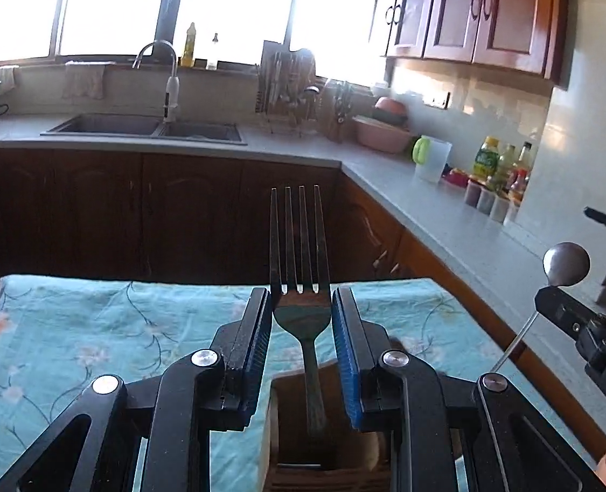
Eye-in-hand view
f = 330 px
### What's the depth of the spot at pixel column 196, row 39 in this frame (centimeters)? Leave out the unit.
132.0

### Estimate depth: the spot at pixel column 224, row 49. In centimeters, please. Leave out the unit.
148.6

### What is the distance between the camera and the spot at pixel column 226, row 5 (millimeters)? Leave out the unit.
1377

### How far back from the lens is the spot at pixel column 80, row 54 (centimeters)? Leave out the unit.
126.8

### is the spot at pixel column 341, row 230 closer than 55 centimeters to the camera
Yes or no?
no

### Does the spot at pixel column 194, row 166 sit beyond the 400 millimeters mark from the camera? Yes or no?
yes

